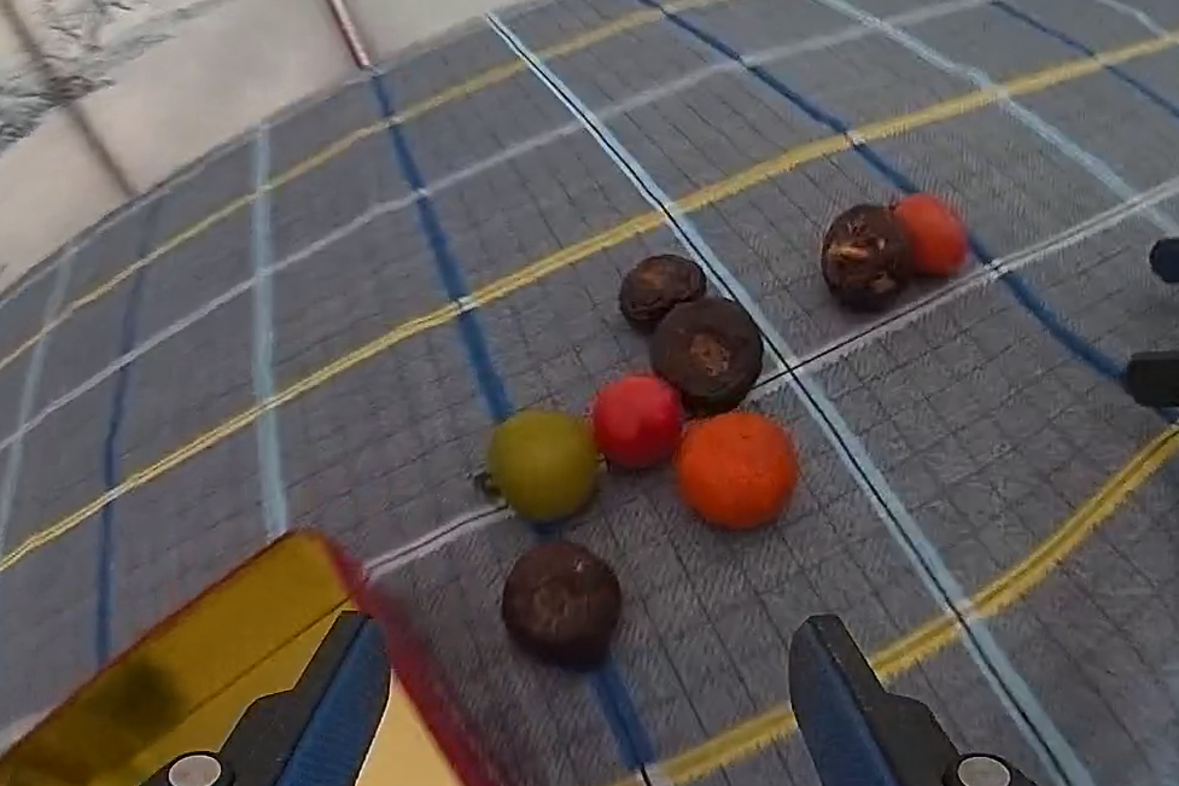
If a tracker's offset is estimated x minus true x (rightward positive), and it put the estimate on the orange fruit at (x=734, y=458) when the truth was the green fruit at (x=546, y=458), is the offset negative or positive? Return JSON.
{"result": "positive"}
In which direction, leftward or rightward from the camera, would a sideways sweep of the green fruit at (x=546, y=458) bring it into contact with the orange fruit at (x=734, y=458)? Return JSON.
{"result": "rightward"}
